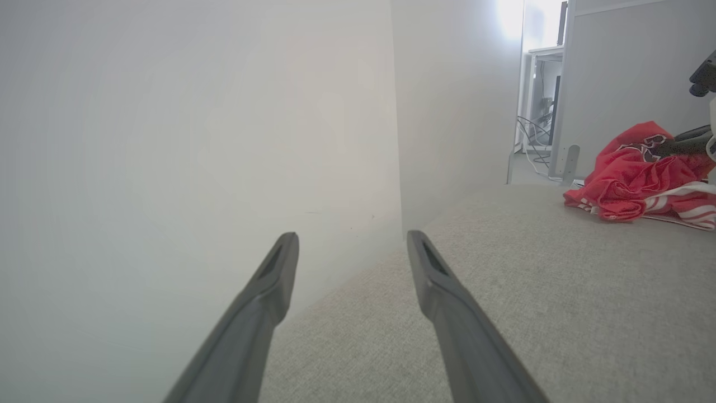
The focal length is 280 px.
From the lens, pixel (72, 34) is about 22cm away.
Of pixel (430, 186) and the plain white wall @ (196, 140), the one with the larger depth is pixel (430, 186).
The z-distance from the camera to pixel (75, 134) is 24cm.
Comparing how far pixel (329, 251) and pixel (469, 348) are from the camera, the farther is pixel (329, 251).
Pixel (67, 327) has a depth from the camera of 26cm.
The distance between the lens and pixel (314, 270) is 47cm.
